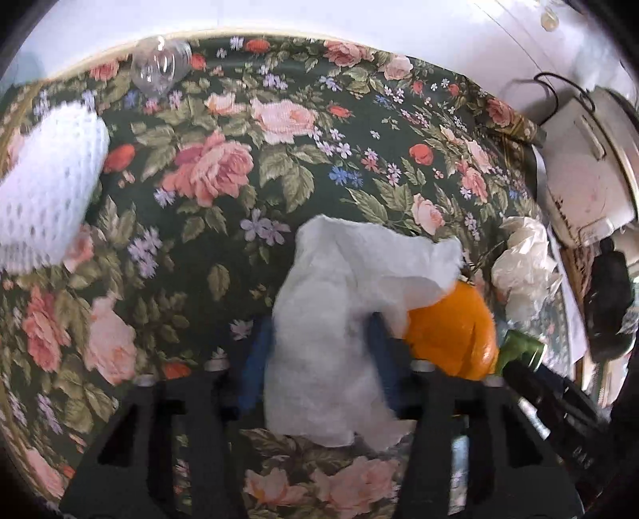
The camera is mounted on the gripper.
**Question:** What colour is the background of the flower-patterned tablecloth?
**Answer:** The tablecloth's background is dark green.

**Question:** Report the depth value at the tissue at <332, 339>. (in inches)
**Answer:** About 4.1 inches

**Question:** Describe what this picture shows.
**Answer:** A robot's black gripper reaches over a dark floral tablecloth toward a crumpled white tissue and an orange round object, with other household items around the edges.

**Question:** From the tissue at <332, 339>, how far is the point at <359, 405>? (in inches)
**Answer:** About 1.3 inches

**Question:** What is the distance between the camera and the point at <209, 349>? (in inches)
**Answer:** About 4.2 inches

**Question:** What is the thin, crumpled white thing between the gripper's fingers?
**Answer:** A tissue or paper towel

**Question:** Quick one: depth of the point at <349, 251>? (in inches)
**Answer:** About 4.4 inches

